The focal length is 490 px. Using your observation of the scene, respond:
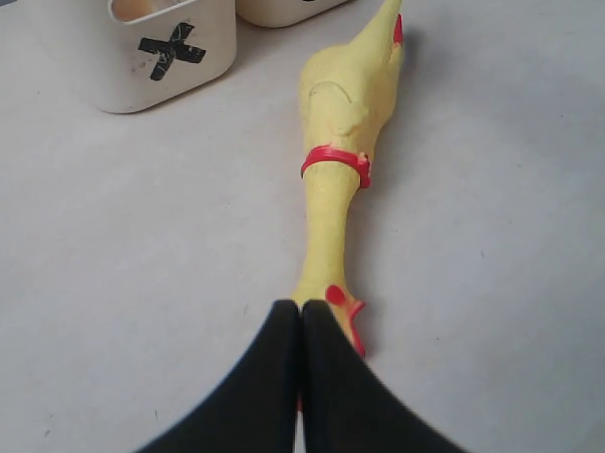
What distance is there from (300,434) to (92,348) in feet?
0.870

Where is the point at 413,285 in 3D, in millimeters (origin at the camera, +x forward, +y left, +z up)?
(353, -79, -41)

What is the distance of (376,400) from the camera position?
0.251ft

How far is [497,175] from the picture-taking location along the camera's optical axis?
0.411 m

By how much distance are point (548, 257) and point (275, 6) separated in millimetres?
345

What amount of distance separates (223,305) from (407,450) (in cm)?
28.9

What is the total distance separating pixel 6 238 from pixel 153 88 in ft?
0.555

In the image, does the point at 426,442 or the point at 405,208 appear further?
the point at 405,208

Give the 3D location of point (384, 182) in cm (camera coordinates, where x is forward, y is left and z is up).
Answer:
(40.6, -6.8, 3.6)

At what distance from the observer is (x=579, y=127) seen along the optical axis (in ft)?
1.457

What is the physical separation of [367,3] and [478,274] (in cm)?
35.0

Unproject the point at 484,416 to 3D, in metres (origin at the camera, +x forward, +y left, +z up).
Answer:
(0.306, -0.109, -0.113)

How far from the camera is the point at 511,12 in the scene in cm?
54.4

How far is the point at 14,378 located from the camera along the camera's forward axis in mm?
314

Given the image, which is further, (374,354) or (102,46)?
(102,46)

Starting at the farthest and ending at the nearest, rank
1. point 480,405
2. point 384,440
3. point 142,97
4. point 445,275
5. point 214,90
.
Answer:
1. point 214,90
2. point 142,97
3. point 445,275
4. point 480,405
5. point 384,440

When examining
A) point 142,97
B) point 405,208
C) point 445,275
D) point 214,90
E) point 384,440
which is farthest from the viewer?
point 214,90

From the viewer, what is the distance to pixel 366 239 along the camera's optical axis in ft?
1.230

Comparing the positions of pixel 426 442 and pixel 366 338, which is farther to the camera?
pixel 366 338

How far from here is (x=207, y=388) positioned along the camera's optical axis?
1.023ft

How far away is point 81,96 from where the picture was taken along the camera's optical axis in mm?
447

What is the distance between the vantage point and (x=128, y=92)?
42.1 centimetres

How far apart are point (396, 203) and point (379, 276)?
0.222 ft
